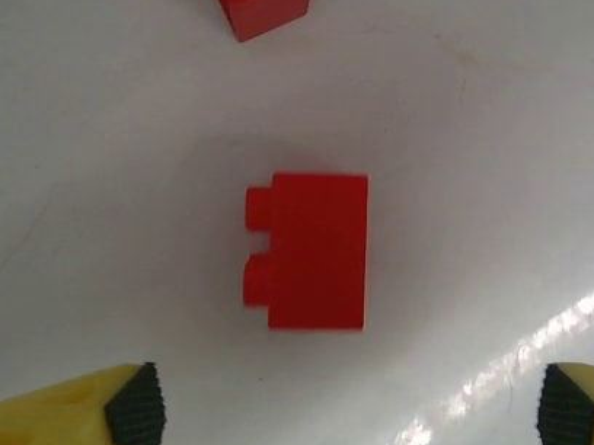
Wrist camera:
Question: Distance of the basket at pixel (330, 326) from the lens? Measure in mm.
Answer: I can't tell, because I don't see any basket.

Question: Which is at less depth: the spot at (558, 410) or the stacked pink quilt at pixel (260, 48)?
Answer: I'd need a view that shows the stacked pink quilt, and this one doesn't.

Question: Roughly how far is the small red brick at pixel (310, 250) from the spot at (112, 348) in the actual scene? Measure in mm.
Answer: 62 millimetres

